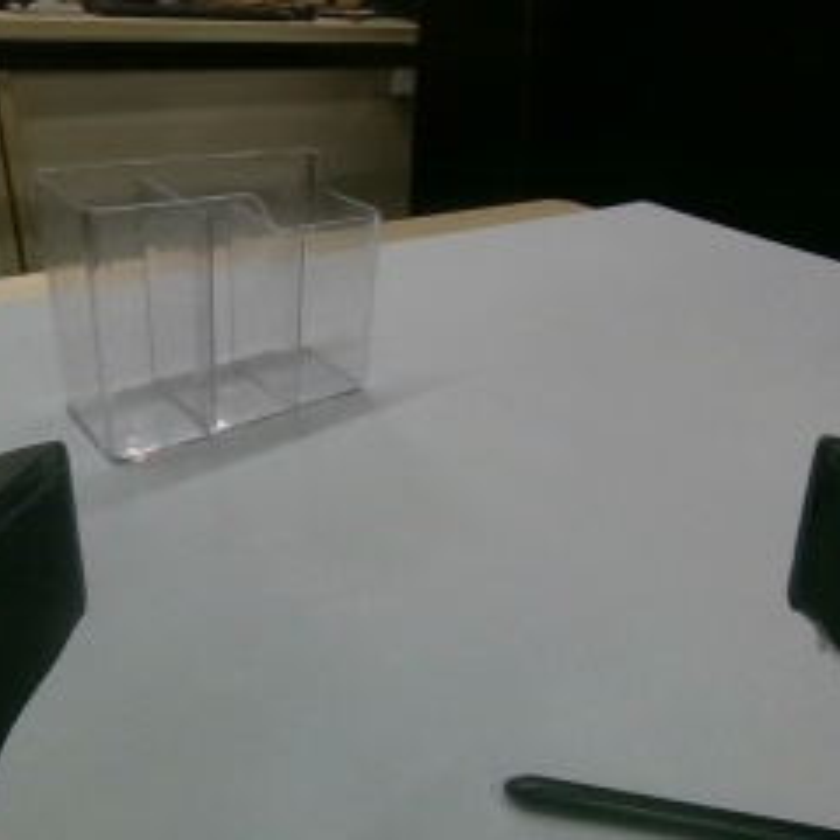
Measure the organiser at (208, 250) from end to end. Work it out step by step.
True size ≈ 12.9 cm
Edges: (57, 318), (371, 286)
Size in the image = √((371 − 57)² + (318 − 286)²) = 316 px
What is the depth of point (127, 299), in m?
0.265
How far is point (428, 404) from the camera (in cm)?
35.7
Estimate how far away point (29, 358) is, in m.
0.368
